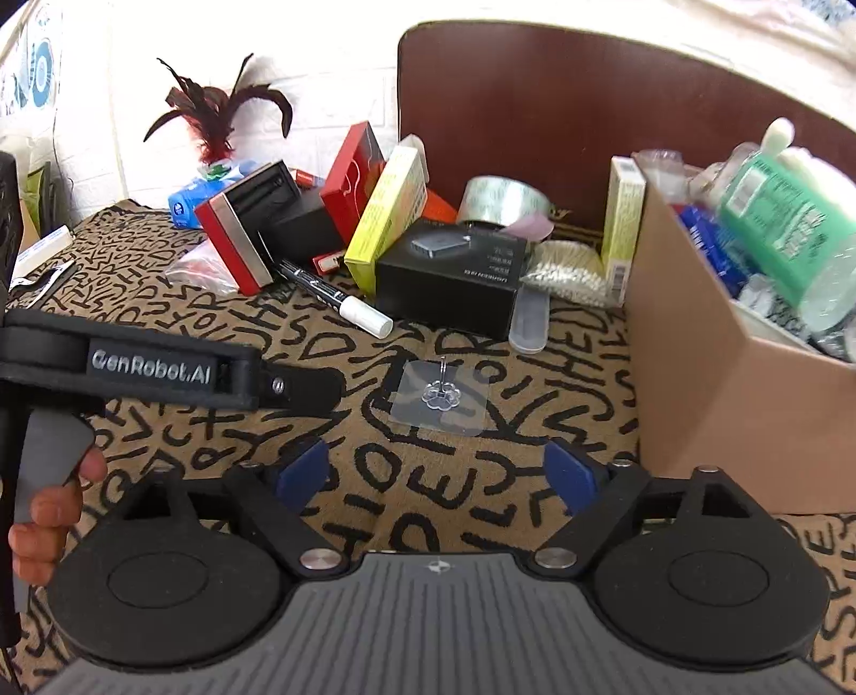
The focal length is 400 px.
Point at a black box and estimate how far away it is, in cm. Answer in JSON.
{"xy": [450, 278], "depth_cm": 27.3}
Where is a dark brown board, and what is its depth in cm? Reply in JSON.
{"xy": [562, 107], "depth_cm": 34.8}
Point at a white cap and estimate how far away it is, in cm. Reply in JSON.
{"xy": [366, 317], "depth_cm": 29.5}
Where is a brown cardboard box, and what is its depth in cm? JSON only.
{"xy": [723, 385], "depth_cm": 12.7}
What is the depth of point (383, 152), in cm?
45.3
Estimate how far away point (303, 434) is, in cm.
22.4
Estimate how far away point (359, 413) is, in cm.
23.7
